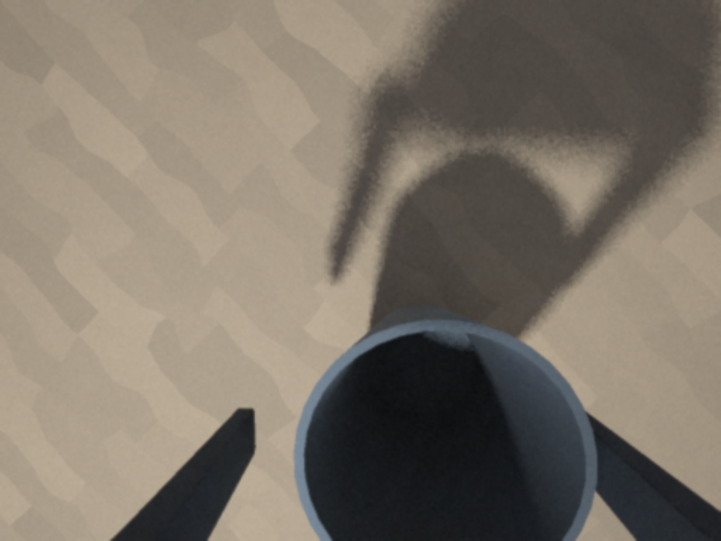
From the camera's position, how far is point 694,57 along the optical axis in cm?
19.6

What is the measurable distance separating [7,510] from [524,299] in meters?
0.314

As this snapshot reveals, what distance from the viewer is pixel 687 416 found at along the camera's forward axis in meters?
0.210

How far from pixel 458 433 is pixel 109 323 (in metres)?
0.190

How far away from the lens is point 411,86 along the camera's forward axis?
207 mm

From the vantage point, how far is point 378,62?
8.18 inches

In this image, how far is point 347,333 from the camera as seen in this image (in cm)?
22.1

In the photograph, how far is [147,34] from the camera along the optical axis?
21.6 centimetres

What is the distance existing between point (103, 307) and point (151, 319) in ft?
0.090

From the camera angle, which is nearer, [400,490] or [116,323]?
[400,490]

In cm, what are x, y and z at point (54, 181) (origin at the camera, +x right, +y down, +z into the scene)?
(-16.3, -4.8, 22.8)

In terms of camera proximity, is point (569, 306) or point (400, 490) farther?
point (569, 306)

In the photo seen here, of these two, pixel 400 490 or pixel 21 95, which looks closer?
pixel 400 490

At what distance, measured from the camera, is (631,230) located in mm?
205

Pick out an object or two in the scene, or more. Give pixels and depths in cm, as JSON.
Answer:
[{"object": "cup", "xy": [444, 438], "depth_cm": 19.5}]

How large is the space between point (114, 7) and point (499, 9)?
0.191 metres

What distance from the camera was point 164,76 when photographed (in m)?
0.217

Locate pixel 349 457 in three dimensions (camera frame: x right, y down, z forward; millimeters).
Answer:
(-4, 70, 159)
